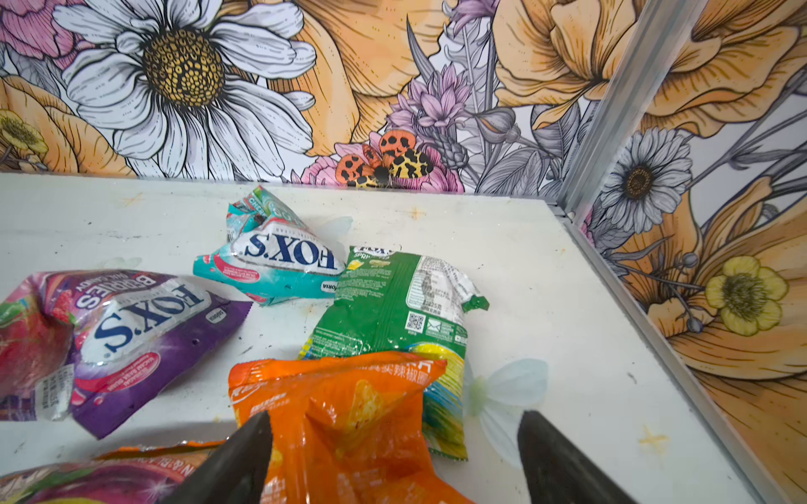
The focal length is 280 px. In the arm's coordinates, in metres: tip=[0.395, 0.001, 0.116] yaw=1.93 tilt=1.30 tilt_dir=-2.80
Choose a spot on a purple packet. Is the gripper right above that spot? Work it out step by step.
Purple packet: pixel (144, 318)
Going straight down, the gripper lands at: (386, 481)
Offset right in the image: about -0.156 m
Offset up in the image: about 0.080 m
Image right, in the arm's axes = (cos(yaw), sin(yaw)) = (cos(1.93), sin(1.93)) = (-0.352, 0.936)
Image up, in the arm's axes = (-sin(yaw), cos(yaw)) = (-0.936, -0.352)
Move = offset right * image right + offset up * image up = -0.156 * (-0.352, 0.936) + 0.080 * (-0.936, -0.352) = (-0.020, -0.174) m
Target = tip + move = (0.395, 0.001) + (-0.020, -0.174) = (0.375, -0.173) m
Length of the move = sqrt((-0.020)^2 + (-0.174)^2) = 0.175 m
Lined up (within 0.02 m)? 0.175 >= 0.02, so no
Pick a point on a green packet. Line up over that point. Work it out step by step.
Green packet: pixel (393, 300)
Going straight down, the gripper lands at: (386, 481)
Offset right in the image: about 0.004 m
Offset up in the image: about 0.095 m
Image right, in the arm's axes = (cos(yaw), sin(yaw)) = (cos(1.93), sin(1.93)) = (-0.352, 0.936)
Image up, in the arm's axes = (-sin(yaw), cos(yaw)) = (-0.936, -0.352)
Move = offset right * image right + offset up * image up = 0.004 * (-0.352, 0.936) + 0.095 * (-0.936, -0.352) = (-0.090, -0.030) m
Target = tip + move = (0.395, 0.001) + (-0.090, -0.030) = (0.305, -0.029) m
Length of the move = sqrt((-0.090)^2 + (-0.030)^2) = 0.095 m
Lined up before the move (within 0.02 m)? 0.095 >= 0.02, so no
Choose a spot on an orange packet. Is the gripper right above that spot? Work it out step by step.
Orange packet: pixel (341, 393)
Going straight down, the gripper lands at: (386, 481)
Offset right in the image: about -0.022 m
Offset up in the image: about 0.026 m
Image right, in the arm's axes = (cos(yaw), sin(yaw)) = (cos(1.93), sin(1.93)) = (-0.352, 0.936)
Image up, in the arm's axes = (-sin(yaw), cos(yaw)) = (-0.936, -0.352)
Move = offset right * image right + offset up * image up = -0.022 * (-0.352, 0.936) + 0.026 * (-0.936, -0.352) = (-0.017, -0.030) m
Target = tip + move = (0.395, 0.001) + (-0.017, -0.030) = (0.378, -0.029) m
Length of the move = sqrt((-0.017)^2 + (-0.030)^2) = 0.034 m
Lined up (within 0.02 m)? 0.034 >= 0.02, so no
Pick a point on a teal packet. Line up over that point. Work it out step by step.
Teal packet: pixel (280, 257)
Going straight down, the gripper lands at: (386, 481)
Offset right in the image: about -0.087 m
Offset up in the image: about 0.136 m
Image right, in the arm's axes = (cos(yaw), sin(yaw)) = (cos(1.93), sin(1.93)) = (-0.352, 0.936)
Image up, in the arm's axes = (-sin(yaw), cos(yaw)) = (-0.936, -0.352)
Move = offset right * image right + offset up * image up = -0.087 * (-0.352, 0.936) + 0.136 * (-0.936, -0.352) = (-0.097, -0.129) m
Target = tip + move = (0.395, 0.001) + (-0.097, -0.129) = (0.298, -0.128) m
Length of the move = sqrt((-0.097)^2 + (-0.129)^2) = 0.161 m
Lined up before the move (within 0.02 m)? 0.161 >= 0.02, so no
